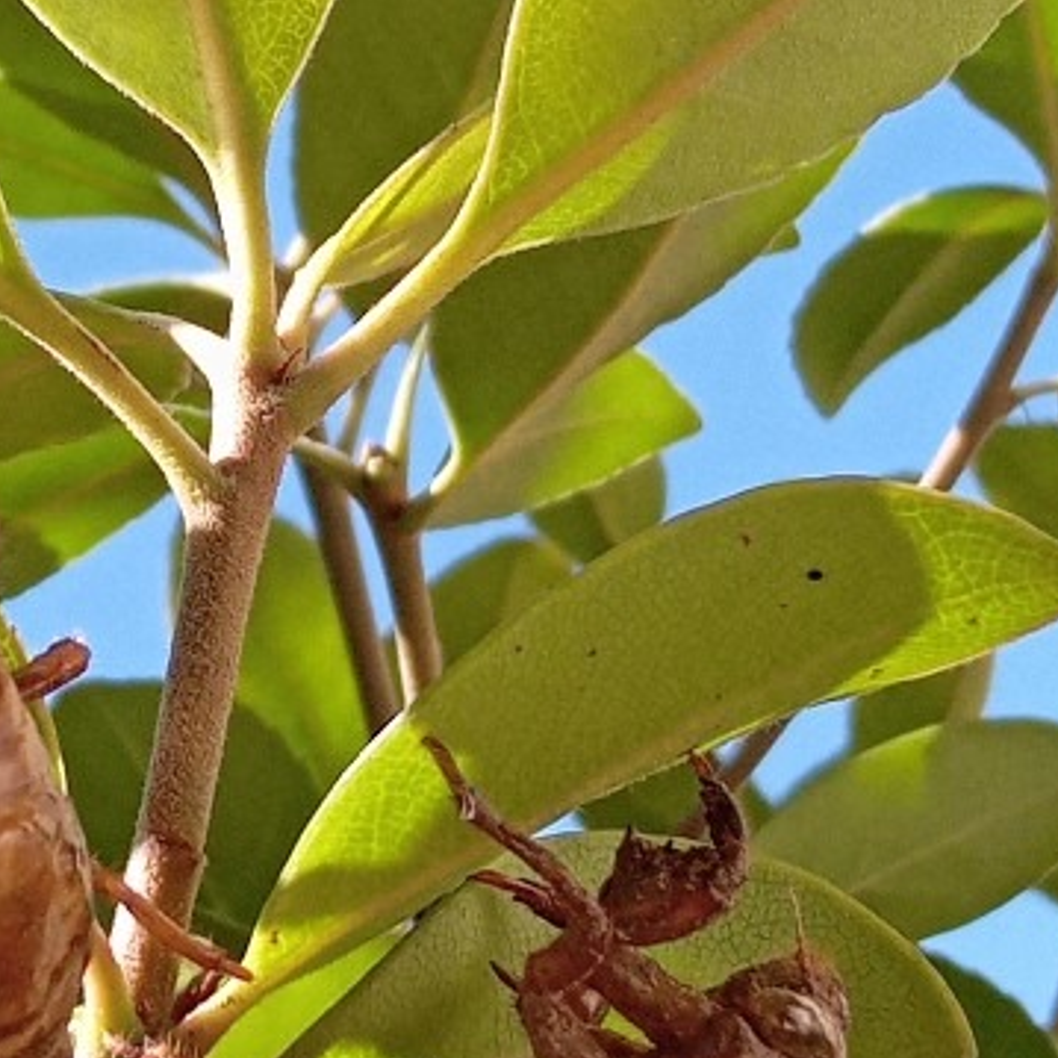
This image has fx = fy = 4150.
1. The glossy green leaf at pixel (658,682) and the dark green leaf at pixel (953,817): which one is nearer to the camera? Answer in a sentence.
When the glossy green leaf at pixel (658,682) and the dark green leaf at pixel (953,817) are compared by distance to the camera, the closer is the glossy green leaf.
